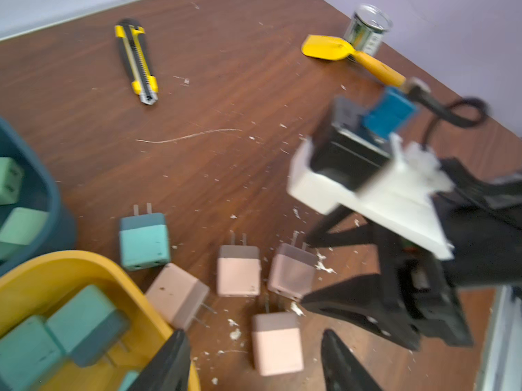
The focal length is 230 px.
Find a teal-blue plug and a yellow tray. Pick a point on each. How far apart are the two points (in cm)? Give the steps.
Teal-blue plug: at (144, 230), depth ≈ 22.2 cm
Yellow tray: at (38, 286), depth ≈ 17.3 cm
Offset in the image plane ≈ 6.6 cm
Depth offset = 22.2 - 17.3 = 4.9 cm
Total distance = sqrt(offset in the image plane^2 + depth offset^2) = sqrt(6.6^2 + 4.9^2) = 8.2 cm
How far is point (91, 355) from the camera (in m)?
0.175
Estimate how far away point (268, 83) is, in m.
0.396
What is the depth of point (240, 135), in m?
0.333
